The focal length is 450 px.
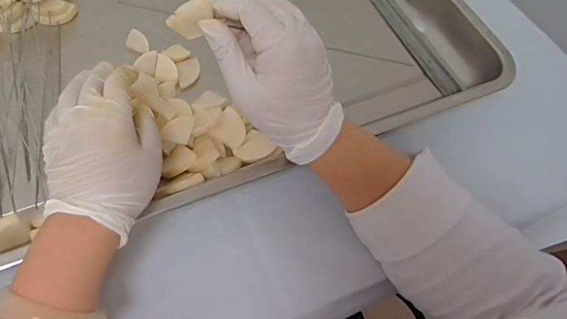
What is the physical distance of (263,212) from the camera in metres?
0.412

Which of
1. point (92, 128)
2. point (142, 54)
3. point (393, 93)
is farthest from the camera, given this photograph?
point (393, 93)

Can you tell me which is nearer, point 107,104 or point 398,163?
point 107,104

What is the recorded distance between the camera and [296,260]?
15.84 inches

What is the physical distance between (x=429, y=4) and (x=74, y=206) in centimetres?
43.1

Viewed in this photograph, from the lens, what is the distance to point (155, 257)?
379 mm

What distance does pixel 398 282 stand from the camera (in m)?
0.392

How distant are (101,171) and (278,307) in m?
0.185

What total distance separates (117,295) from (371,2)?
42.8 cm

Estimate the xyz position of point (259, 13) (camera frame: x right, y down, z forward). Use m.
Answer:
(-0.018, -0.105, 0.314)

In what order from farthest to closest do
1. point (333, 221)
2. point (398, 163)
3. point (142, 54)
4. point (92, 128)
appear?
1. point (142, 54)
2. point (333, 221)
3. point (398, 163)
4. point (92, 128)

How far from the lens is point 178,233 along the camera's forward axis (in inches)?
15.26

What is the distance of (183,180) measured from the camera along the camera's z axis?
0.390m

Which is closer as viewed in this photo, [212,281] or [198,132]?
[212,281]

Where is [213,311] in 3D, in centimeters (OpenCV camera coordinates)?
(-6.0, 12.4, 38.1)

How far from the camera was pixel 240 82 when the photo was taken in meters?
0.324

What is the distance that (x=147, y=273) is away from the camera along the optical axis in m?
0.374

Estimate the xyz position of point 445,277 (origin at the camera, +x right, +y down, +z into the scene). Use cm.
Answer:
(11.7, 8.6, 37.0)

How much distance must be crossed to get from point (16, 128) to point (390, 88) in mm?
394

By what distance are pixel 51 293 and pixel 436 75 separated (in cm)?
42.7

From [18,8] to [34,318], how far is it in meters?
0.341

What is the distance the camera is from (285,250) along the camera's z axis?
404 millimetres

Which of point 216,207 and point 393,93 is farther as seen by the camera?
point 393,93
